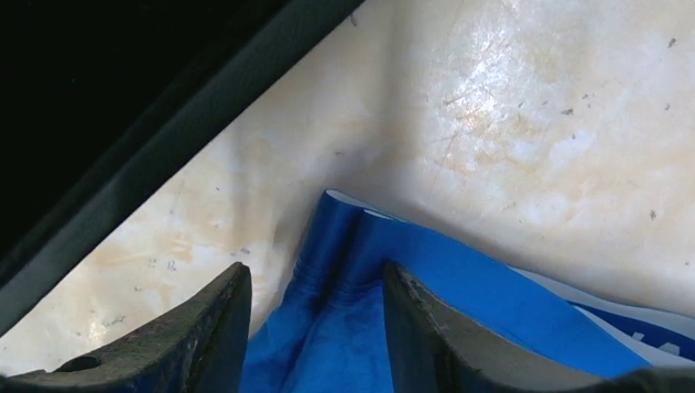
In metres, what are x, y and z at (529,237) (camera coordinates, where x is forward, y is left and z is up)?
(0.158, -0.059, -0.013)

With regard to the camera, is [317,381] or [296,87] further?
[317,381]

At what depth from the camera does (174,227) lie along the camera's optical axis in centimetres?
15.9

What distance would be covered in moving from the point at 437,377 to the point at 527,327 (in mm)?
98

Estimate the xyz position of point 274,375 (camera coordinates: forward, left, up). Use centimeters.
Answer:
(18.1, 2.8, -6.9)

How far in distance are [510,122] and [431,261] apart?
4.9 centimetres

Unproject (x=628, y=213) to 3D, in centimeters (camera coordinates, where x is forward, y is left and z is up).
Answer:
(15.3, -8.9, -0.5)

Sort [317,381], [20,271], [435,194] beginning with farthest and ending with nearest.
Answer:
[317,381]
[435,194]
[20,271]

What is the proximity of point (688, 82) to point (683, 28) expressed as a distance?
0.015 metres

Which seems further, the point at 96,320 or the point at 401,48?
the point at 96,320

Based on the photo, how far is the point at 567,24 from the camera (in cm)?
12.4

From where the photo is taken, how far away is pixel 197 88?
56 millimetres

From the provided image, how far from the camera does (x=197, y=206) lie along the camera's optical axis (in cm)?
15.4

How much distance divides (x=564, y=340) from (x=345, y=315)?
0.074 meters

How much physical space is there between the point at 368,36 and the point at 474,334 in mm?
79

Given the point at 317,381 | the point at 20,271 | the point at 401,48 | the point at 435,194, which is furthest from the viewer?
the point at 317,381

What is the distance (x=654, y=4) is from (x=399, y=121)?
0.069 meters

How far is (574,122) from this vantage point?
137 millimetres

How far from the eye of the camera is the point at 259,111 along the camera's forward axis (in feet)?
0.450

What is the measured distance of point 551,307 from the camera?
6.25 inches

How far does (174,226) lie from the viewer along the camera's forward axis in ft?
0.519

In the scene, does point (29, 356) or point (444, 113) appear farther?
point (29, 356)

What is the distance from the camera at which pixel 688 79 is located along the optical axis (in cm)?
13.1
